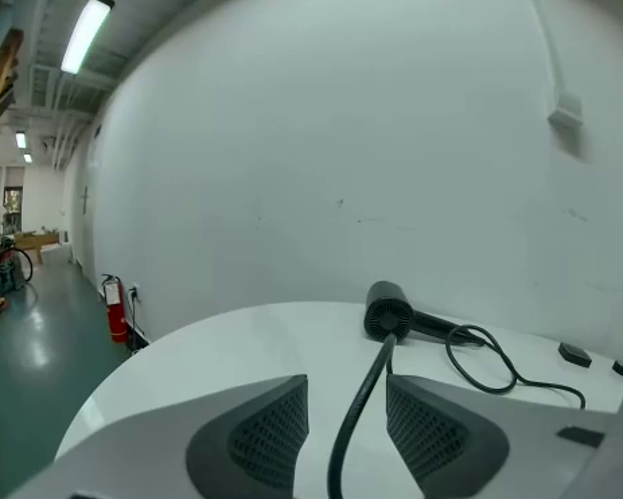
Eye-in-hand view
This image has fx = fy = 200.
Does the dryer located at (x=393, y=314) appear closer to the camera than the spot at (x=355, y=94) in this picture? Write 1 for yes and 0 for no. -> 1
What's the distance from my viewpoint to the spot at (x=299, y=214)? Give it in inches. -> about 21.5 in
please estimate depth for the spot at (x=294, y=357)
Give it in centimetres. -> about 23.5 cm
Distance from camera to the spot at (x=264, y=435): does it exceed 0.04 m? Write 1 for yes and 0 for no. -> 1
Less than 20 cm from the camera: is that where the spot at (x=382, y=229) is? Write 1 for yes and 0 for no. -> 0
